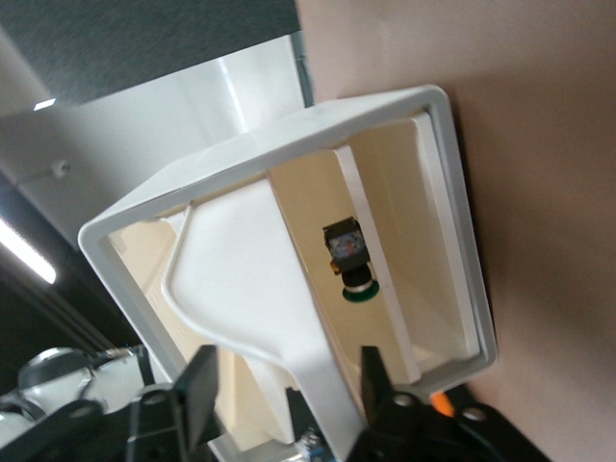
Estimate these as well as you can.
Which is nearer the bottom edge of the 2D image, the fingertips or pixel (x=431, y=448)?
Pixel (x=431, y=448) is closer to the bottom edge than the fingertips.
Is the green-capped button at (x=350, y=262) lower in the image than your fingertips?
No.
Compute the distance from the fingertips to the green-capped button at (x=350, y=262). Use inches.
That's about 7.9 inches.
